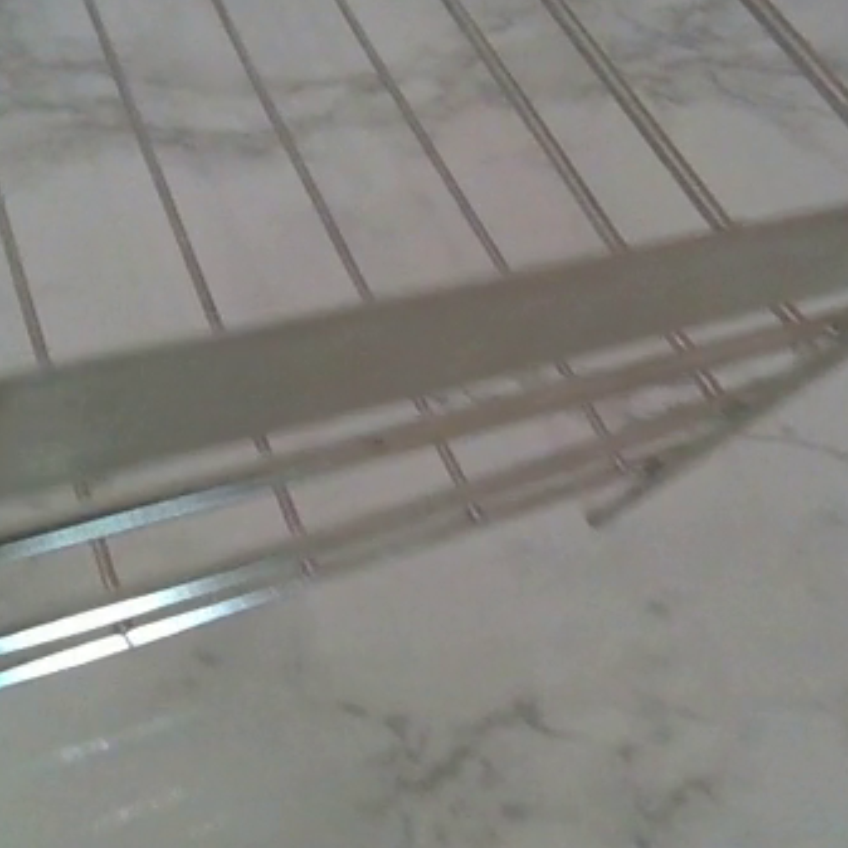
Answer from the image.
Q1. In the wrist camera's image, what's the vertical gap between the dish rack at pixel (x=371, y=333) and the gripper's pointing direction, in centimeters?
A1. up: 4.4 centimeters

Q2. For the dish rack at pixel (x=371, y=333), what's the left/right correction for the gripper, in centimeters?
A2. left: 0.5 centimeters

